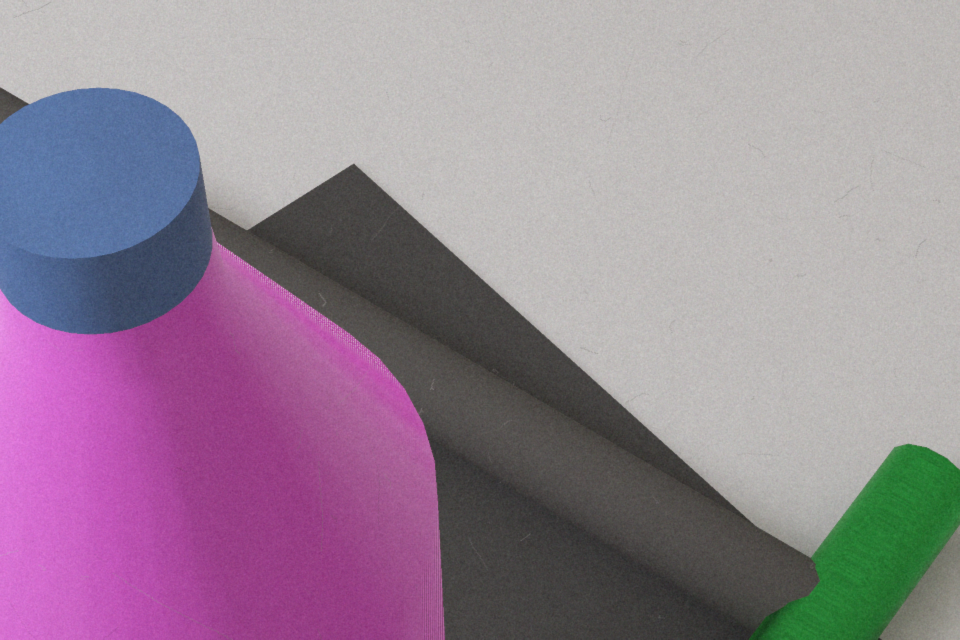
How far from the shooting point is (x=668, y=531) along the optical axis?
1.984ft

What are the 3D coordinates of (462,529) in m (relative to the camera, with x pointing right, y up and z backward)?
(-0.005, -0.058, -0.634)

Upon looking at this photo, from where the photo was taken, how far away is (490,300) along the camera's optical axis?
2.243ft

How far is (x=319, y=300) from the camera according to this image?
2.140 ft

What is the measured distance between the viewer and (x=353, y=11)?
762 millimetres

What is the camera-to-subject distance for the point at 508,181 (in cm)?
71.5

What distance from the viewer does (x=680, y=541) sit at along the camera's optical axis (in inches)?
23.75

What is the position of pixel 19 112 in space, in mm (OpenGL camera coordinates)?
(-62, 28, -307)

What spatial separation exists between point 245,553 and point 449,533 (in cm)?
30.8

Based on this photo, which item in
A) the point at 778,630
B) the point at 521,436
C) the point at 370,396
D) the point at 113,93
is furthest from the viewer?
the point at 521,436

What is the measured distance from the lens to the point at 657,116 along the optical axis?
731 mm

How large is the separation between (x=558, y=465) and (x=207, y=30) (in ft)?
0.73

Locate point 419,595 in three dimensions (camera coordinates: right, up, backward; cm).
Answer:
(-0.9, -4.3, -35.6)

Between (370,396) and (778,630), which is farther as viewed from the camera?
(778,630)

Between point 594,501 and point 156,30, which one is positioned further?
point 156,30

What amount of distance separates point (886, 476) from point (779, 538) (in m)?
0.04

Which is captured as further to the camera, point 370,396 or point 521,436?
point 521,436

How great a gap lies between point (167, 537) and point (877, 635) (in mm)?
314

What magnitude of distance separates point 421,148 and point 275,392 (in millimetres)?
402

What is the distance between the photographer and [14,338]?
31.3 centimetres

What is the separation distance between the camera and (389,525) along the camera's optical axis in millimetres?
348

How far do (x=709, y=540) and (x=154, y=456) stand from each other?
30.6 centimetres

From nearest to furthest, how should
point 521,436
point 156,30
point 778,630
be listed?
1. point 778,630
2. point 521,436
3. point 156,30
